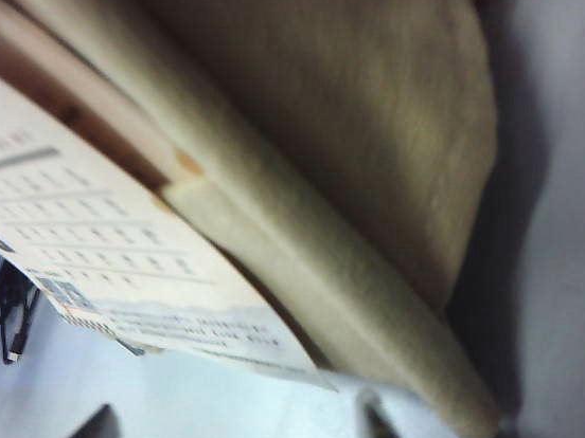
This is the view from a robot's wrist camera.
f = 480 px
<question>At what distance from the camera does point (42,314) appear?
[A] 92 mm
[B] 251 mm
[C] 152 mm
[D] 414 mm</question>
<answer>[D] 414 mm</answer>
<question>Tell me the distance between point (254,402) and point (42,314).
[A] 321 mm
[B] 466 mm
[C] 677 mm
[D] 221 mm</question>
<answer>[A] 321 mm</answer>
<question>hey which is further back, point (354,419) or point (254,402)
[A] point (254,402)
[B] point (354,419)</question>
<answer>[A] point (254,402)</answer>
<question>Please determine how far apart point (512,430) and point (495,56) are.
[A] 95 mm
[B] 190 mm
[C] 381 mm</question>
<answer>[A] 95 mm</answer>
<question>Please report the distance between the lens and point (512,430).
[A] 62 mm
[B] 166 mm
[C] 272 mm
[D] 102 mm</question>
<answer>[D] 102 mm</answer>
<question>How much farther into the scene does point (495,56) lie than point (484,309)?</question>
<answer>20 mm</answer>
